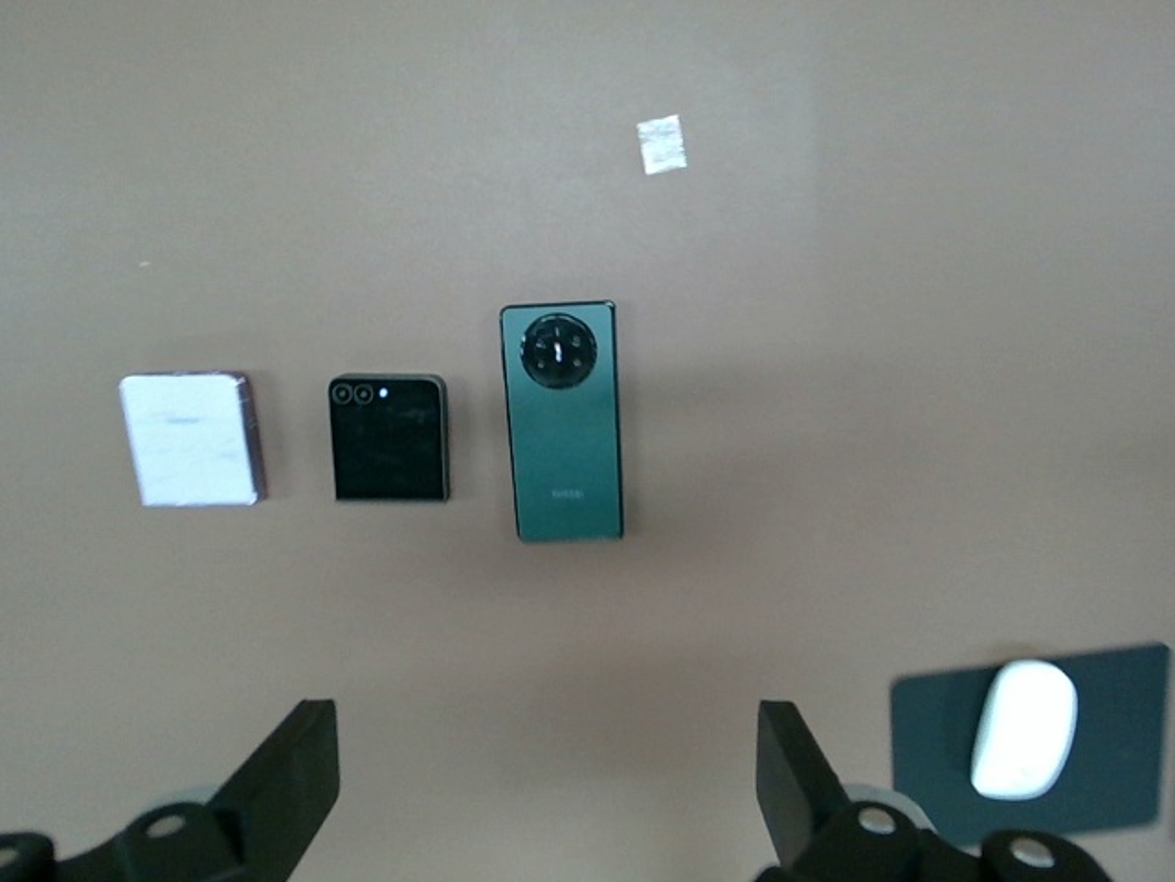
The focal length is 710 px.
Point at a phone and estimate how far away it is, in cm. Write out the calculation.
Pixel: (557, 344)
Edge pixels: (556, 303), (567, 540)
Size in pixels = √((567 − 556)² + (540 − 303)²) = 237 px
True size ≈ 15.4 cm
Depth = focal length × true size / size in pixels = 710 × 15.4 / 237 = 46.1 cm
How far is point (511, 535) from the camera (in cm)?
48.9
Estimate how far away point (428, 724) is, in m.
0.52
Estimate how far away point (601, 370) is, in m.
0.45
